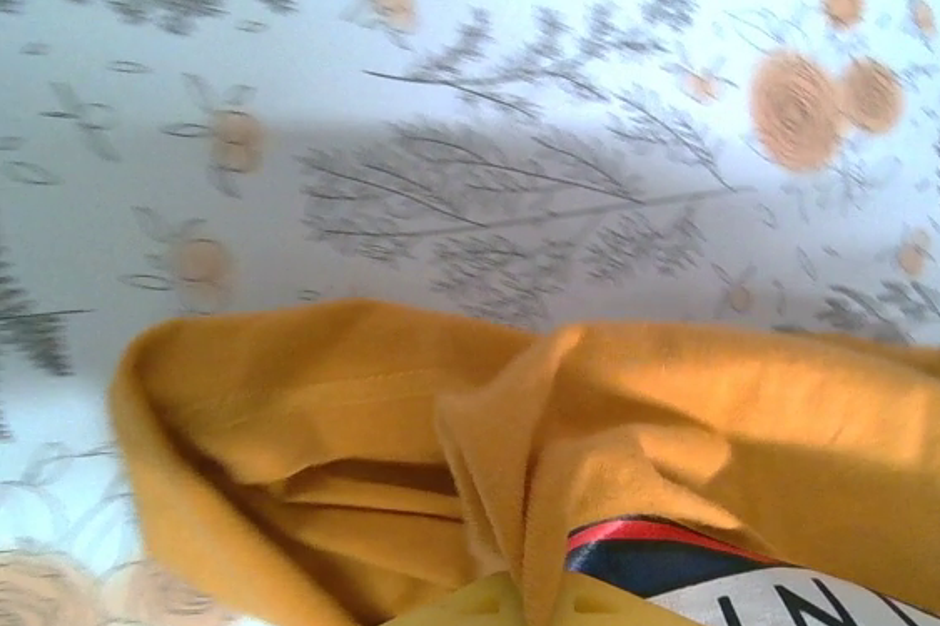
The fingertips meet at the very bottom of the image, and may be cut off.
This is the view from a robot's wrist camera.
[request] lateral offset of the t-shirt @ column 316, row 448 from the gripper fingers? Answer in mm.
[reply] 52 mm left
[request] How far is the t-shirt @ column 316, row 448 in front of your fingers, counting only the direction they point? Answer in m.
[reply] Approximately 0.063 m
